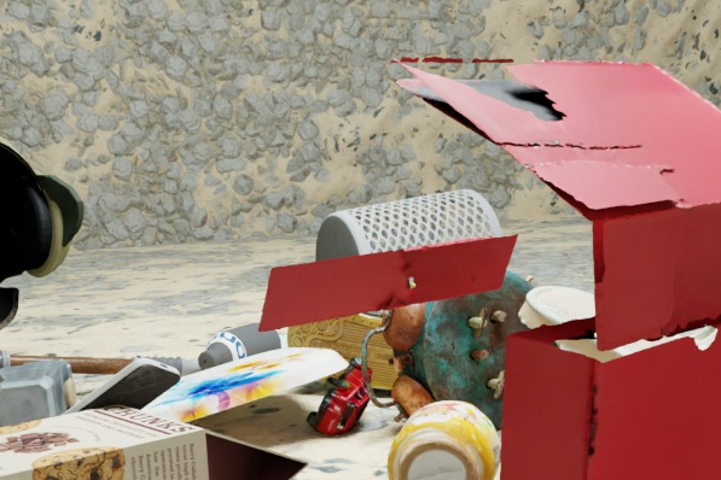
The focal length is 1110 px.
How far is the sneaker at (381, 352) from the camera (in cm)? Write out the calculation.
Edge pixels: (287, 340), (532, 278)
True span parallel to the image plane ≈ 22.6 cm
Span in the image = √((532 − 287)² + (340 − 278)²) = 253 px
Distance from the camera = focal length × true span ÷ span in the image = 1110 × 22.6 ÷ 253 = 99.2 cm
